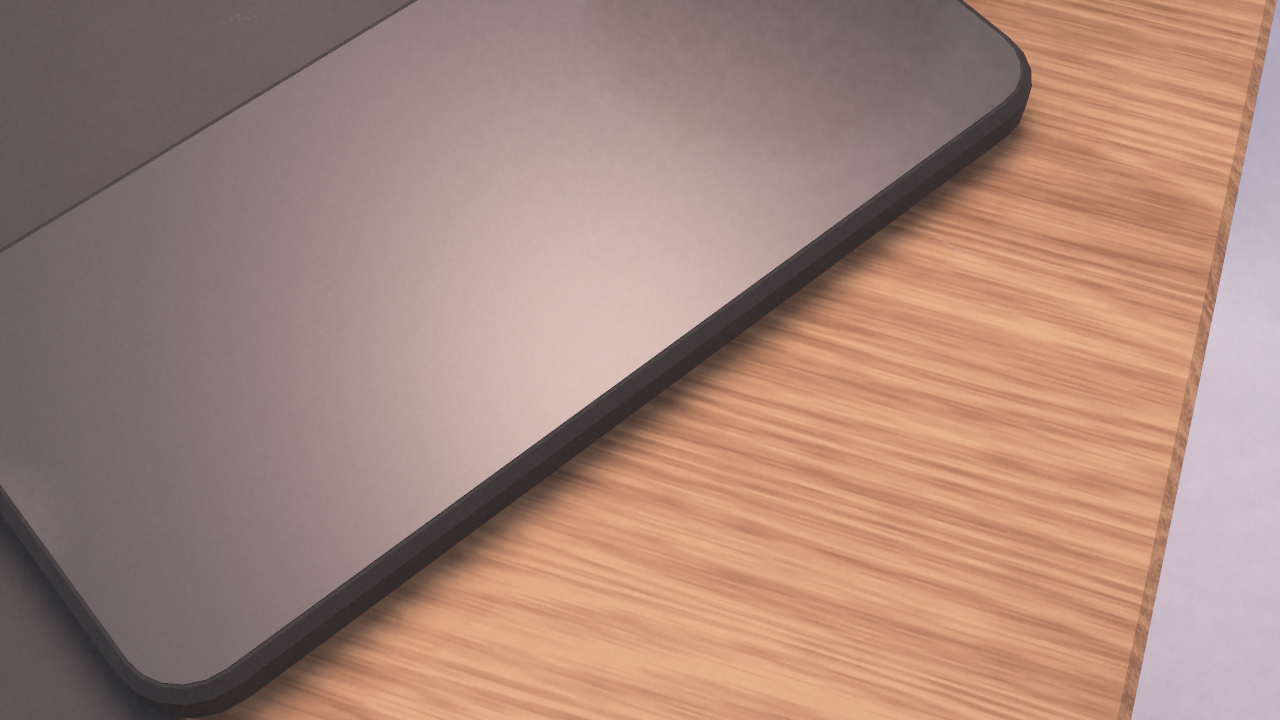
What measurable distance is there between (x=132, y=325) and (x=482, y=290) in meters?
0.048

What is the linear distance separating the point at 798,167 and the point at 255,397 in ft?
0.272

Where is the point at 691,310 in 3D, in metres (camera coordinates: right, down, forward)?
(0.007, -0.007, 0.234)

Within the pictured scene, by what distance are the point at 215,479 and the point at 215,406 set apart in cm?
1.1

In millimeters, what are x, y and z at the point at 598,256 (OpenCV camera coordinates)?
(-6, -14, 238)

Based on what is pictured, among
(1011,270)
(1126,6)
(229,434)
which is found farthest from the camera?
(1126,6)

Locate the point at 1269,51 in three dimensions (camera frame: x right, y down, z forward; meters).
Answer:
(0.397, -0.195, 1.078)

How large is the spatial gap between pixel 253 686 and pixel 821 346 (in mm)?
90

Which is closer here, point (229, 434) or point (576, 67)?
point (229, 434)

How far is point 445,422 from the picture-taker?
225 mm

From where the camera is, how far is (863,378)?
0.238 meters

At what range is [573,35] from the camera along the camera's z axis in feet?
0.850

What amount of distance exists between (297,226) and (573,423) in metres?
0.051

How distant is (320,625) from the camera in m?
0.213

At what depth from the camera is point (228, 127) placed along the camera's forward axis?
0.250 m

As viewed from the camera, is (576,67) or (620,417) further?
(576,67)

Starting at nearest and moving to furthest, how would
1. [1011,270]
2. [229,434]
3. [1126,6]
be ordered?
[229,434]
[1011,270]
[1126,6]

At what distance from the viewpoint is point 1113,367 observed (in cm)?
23.9

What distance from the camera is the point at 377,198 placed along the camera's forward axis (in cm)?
24.4

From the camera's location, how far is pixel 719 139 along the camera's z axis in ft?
0.816

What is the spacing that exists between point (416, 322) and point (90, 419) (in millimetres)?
45

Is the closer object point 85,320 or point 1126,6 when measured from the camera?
point 85,320

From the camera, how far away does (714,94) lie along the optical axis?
0.830 ft
